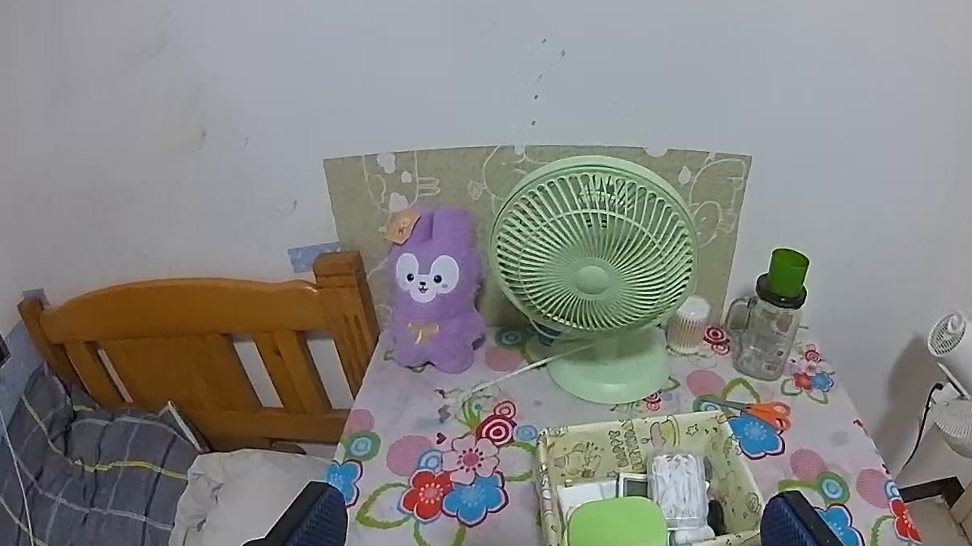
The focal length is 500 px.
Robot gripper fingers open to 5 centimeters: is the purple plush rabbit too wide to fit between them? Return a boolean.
true
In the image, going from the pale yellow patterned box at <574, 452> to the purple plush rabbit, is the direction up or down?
up
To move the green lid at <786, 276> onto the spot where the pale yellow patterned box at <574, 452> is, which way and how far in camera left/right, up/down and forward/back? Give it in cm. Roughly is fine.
left: 28 centimeters, then down: 20 centimeters, then back: 8 centimeters
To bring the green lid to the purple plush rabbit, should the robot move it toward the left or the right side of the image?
left
